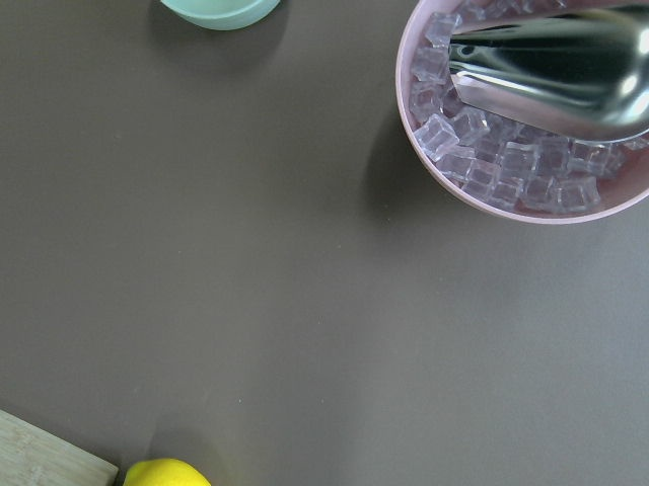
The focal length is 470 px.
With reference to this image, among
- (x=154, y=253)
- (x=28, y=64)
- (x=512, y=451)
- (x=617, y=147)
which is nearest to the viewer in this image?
(x=617, y=147)

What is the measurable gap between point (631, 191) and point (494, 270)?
117 millimetres

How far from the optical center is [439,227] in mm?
396

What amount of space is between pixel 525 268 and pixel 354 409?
18.3 cm

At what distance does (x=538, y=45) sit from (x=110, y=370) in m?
0.425

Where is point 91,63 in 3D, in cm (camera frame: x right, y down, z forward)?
(-22.4, -17.1, 44.8)

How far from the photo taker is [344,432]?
15.26 inches

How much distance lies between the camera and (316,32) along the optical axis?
42.6 cm

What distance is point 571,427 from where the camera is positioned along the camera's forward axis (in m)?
0.369

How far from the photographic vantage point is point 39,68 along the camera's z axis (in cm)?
45.4

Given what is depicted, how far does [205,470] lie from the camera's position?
397mm

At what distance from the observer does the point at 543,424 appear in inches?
14.62

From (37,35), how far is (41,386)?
13.24 inches

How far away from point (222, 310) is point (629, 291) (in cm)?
33.5

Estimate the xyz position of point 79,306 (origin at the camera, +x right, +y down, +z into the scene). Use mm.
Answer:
(-223, 59, 425)

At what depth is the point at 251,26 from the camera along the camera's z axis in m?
0.434

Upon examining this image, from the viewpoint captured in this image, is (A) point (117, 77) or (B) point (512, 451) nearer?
(B) point (512, 451)

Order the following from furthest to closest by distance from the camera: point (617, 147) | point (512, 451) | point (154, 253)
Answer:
point (154, 253) → point (512, 451) → point (617, 147)

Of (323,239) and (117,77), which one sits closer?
(323,239)

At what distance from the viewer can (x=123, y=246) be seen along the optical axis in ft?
1.397

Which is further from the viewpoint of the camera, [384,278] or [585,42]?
[384,278]

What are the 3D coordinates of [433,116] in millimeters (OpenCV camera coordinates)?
(78, -91, 342)

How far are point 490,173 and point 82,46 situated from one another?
397 mm
